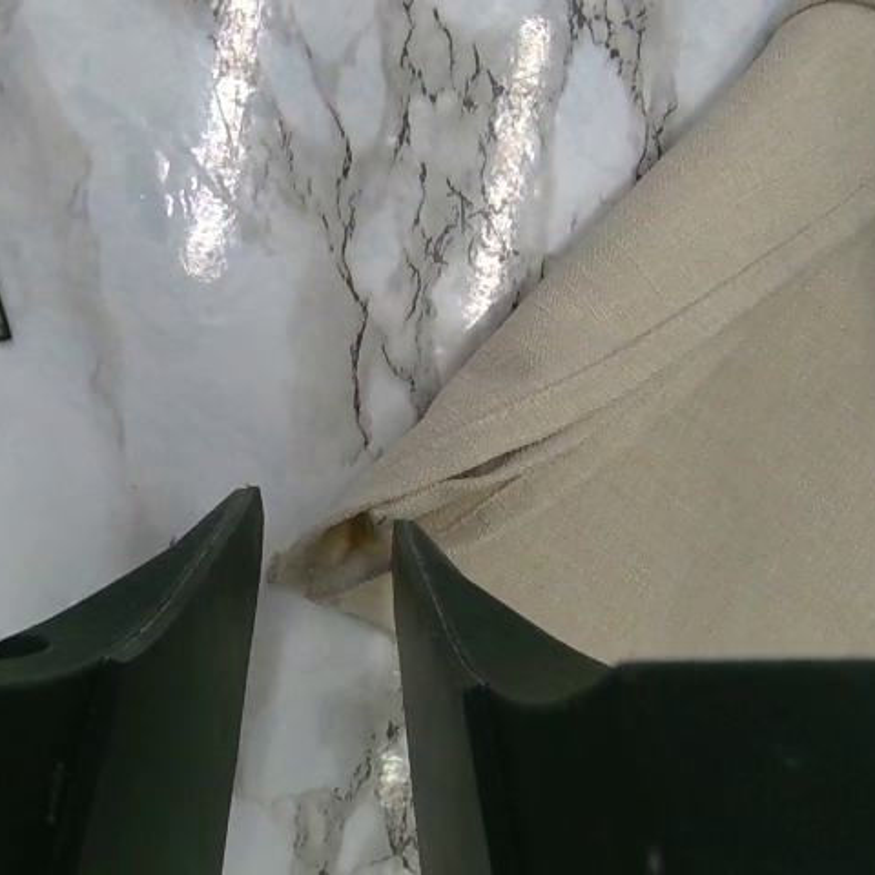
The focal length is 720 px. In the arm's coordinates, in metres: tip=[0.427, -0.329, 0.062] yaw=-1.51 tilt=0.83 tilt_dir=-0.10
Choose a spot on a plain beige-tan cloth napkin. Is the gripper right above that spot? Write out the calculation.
Plain beige-tan cloth napkin: at (675, 463)
Going straight down, the gripper lands at: (300, 508)
Gap right in the picture ≈ 0.109 m
Gap up in the picture ≈ 0.009 m
Picture right, in the arm's axes = (cos(yaw), sin(yaw)) = (cos(-1.51), sin(-1.51)) = (0.061, -0.998)
Picture up, in the arm's axes = (-sin(yaw), cos(yaw)) = (0.998, 0.061)
Move = gap right × picture right + gap up × picture up = 0.109 × (0.061, -0.998) + 0.009 × (0.998, 0.061) = (0.016, -0.108) m
New position = tip + move = (0.427, -0.329) + (0.016, -0.108) = (0.443, -0.437) m
Distance to move = √(0.016² + (-0.108)²) = 0.109 m
Lined up (within 0.02 m)? 0.109 ≥ 0.02, so no
